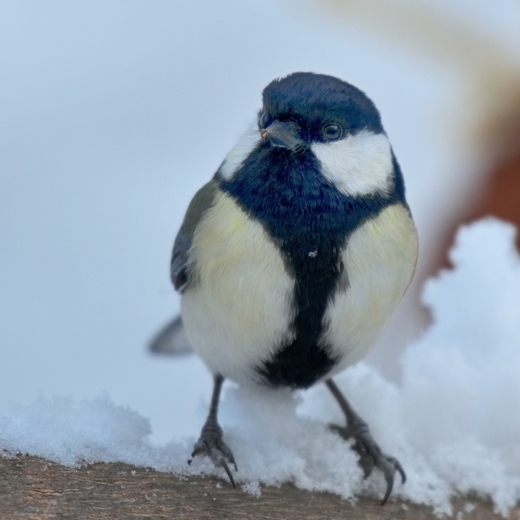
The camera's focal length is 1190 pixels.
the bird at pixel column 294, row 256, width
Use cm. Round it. 6 cm
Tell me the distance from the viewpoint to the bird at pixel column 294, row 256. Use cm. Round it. 29 cm
